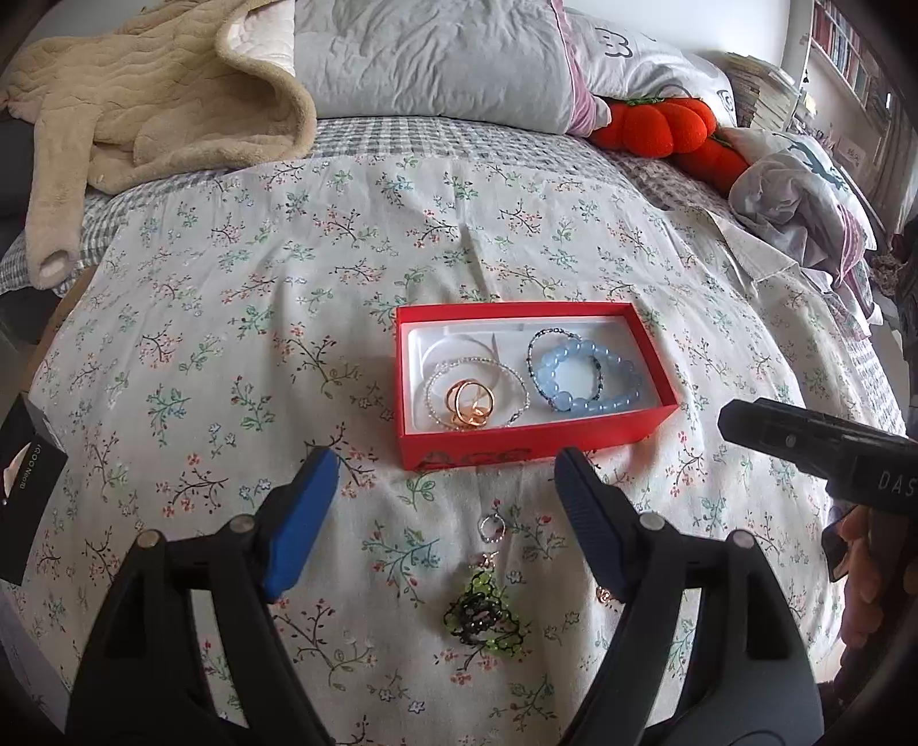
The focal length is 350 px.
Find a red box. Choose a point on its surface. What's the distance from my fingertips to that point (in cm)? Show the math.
Where the fingertips would meet: pixel (443, 453), depth: about 13.1 cm
Red box: pixel (425, 451), depth: about 19.5 cm
Forward = object depth - fingertip depth = 19.5 - 13.1 = 6.4 cm
Right of the fingertips: about -1.0 cm
Down from the fingertips: about 1.6 cm
Straight-line distance = sqrt(forward^2 + right^2 + down^2) = sqrt(6.4^2 + (-1.0)^2 + 1.6^2) = 6.7 cm
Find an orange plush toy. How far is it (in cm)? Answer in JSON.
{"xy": [648, 128], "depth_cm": 55.2}
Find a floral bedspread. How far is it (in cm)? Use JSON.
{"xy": [228, 343], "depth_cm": 26.0}
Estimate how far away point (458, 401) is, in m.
0.22
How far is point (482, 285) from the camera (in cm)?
31.9
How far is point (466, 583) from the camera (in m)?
0.18
